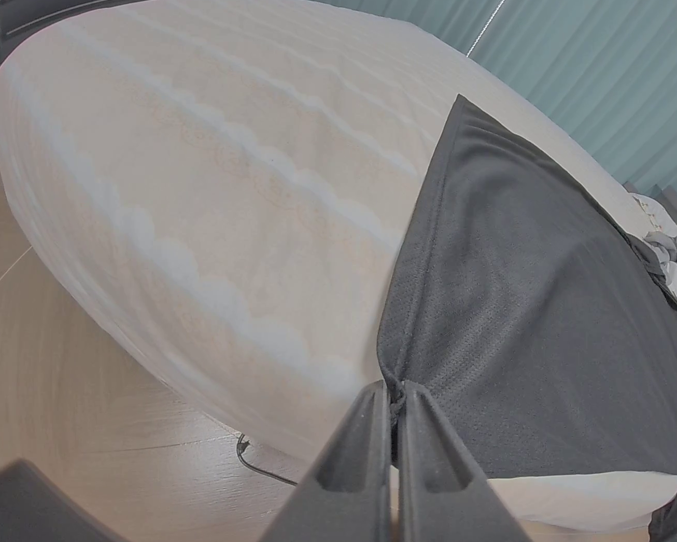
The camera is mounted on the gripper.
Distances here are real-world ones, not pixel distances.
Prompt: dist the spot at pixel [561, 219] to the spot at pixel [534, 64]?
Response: 60.0 inches

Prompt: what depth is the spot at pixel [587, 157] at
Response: 30.1 inches

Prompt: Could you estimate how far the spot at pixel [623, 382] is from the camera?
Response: 4.9 inches

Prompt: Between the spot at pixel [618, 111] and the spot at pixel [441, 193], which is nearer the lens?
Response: the spot at pixel [441, 193]

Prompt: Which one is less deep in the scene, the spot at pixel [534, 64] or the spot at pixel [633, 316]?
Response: the spot at pixel [633, 316]

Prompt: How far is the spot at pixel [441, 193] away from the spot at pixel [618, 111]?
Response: 71.8 inches

